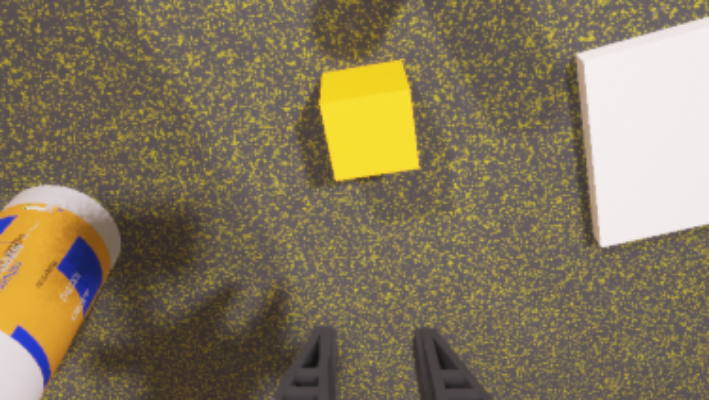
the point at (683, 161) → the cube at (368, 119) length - 5.5in
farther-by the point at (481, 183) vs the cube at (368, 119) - 2.1in
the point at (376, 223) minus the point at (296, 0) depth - 2.2in
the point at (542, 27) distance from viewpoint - 8.8in
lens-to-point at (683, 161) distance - 9.7in
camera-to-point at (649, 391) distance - 13.3in
